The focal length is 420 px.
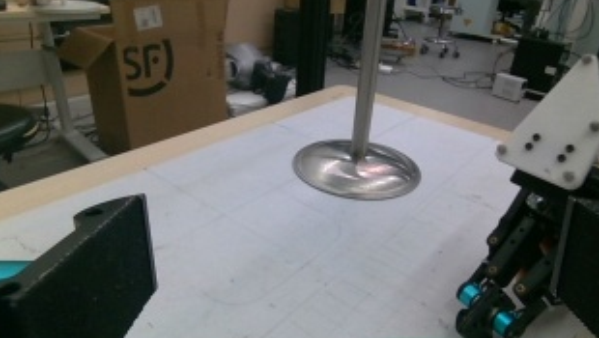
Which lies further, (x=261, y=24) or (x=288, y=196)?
(x=261, y=24)

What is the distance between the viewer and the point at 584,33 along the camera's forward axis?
10.521 feet

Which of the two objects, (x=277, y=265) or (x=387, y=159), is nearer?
(x=277, y=265)

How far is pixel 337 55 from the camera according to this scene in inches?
143.68

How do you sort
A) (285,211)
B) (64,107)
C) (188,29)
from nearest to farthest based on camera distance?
(285,211) → (188,29) → (64,107)

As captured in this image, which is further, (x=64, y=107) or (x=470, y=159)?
(x=64, y=107)

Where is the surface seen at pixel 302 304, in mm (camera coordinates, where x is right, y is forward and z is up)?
(2, 298, -97)

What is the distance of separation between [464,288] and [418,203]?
0.532ft

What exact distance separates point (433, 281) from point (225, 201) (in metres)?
0.210

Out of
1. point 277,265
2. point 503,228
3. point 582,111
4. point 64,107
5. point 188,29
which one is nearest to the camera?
point 582,111

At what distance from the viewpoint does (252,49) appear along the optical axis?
2.771 m

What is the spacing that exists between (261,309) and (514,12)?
15.213 feet

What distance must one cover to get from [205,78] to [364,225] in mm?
1673

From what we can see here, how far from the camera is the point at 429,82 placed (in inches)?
138.14

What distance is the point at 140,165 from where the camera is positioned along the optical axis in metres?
0.479

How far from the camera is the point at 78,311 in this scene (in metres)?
0.065

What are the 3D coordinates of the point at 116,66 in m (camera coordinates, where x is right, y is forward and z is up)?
(-0.677, 1.592, 0.379)

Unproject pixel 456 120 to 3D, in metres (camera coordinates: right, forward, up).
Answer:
(0.259, 0.687, 0.079)

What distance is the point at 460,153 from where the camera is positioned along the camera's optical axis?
1.847 feet

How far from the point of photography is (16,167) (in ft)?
5.826

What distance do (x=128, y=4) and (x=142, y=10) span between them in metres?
0.058

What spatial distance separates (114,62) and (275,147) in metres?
1.296

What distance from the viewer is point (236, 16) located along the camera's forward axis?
317.4 centimetres
